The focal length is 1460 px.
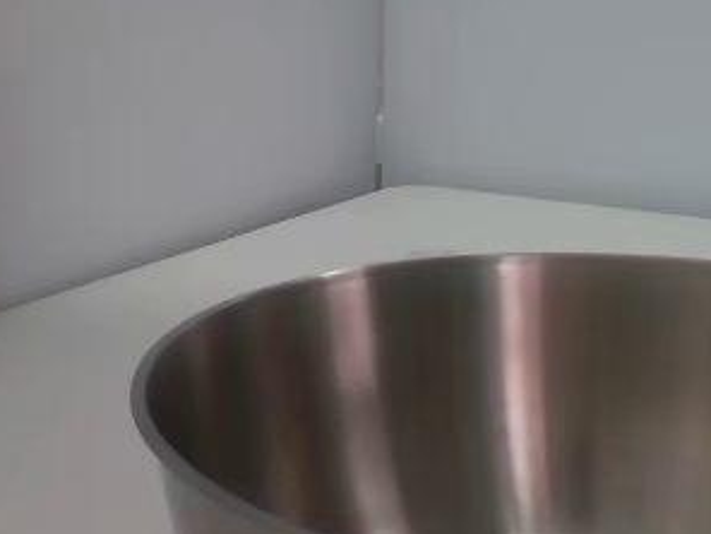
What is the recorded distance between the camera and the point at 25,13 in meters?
0.675

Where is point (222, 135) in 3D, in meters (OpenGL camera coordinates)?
(-0.075, 0.074, -0.828)

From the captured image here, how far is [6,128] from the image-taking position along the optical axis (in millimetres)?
676

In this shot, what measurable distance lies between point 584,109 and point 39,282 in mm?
384

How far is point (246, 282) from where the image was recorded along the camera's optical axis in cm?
74.2

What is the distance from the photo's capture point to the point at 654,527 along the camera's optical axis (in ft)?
1.315

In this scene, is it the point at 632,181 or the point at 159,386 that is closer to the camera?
the point at 159,386

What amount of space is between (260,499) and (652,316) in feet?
0.398

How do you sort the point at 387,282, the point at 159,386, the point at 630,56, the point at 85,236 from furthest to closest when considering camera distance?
the point at 630,56
the point at 85,236
the point at 387,282
the point at 159,386

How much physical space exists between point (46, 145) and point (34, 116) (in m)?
0.016

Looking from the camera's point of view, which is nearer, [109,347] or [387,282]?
[387,282]

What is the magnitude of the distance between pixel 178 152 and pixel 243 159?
0.064 metres

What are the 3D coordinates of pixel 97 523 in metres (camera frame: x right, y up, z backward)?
(-0.080, -0.079, -0.458)

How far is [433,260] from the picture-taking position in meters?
0.406

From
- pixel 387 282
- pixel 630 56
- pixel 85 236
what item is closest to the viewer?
pixel 387 282

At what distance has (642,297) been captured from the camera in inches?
15.93

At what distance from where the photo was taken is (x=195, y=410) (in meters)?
0.344

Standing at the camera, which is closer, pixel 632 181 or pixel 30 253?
pixel 30 253

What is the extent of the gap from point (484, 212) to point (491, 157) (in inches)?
2.61

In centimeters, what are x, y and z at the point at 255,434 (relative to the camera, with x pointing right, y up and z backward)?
(-2.5, -4.2, -36.7)

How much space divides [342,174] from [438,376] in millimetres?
562

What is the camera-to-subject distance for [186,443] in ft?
1.086

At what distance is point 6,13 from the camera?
2.178ft
